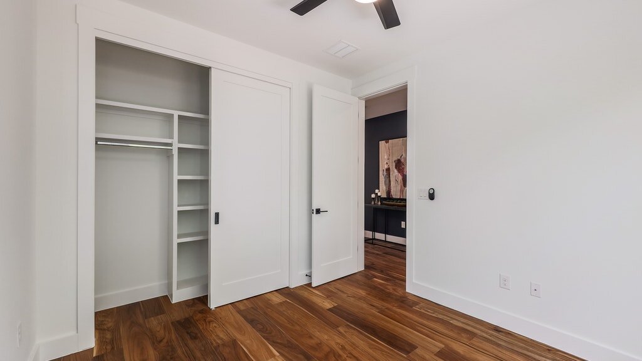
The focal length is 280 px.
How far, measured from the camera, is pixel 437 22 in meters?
2.47

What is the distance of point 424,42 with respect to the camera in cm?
285

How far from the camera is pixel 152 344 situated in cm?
213

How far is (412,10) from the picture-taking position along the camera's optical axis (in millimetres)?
2279

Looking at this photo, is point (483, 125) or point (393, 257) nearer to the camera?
point (483, 125)

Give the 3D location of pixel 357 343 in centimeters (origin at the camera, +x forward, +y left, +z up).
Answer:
(215, -27, -124)

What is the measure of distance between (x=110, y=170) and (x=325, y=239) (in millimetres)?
2351

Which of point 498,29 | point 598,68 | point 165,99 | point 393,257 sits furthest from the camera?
point 393,257

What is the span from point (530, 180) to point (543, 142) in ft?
1.02

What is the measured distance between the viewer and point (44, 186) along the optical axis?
1930 millimetres

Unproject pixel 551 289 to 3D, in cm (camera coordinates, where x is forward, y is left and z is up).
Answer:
(216, -176, -83)

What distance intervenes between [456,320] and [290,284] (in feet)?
5.70

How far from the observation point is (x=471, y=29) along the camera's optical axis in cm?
261

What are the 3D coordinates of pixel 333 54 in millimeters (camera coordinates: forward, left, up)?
(3117, -142, 1397)

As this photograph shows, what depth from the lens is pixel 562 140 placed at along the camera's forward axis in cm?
212

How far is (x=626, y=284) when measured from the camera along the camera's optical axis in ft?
6.09

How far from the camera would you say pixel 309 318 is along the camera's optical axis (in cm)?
252

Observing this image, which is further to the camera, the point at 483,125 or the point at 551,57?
the point at 483,125

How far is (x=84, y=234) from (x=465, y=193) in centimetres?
317

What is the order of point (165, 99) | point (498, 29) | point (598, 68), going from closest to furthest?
1. point (598, 68)
2. point (498, 29)
3. point (165, 99)

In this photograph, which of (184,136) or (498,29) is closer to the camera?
(498,29)

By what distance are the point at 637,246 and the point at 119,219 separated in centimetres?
416

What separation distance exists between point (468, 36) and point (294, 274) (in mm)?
3054
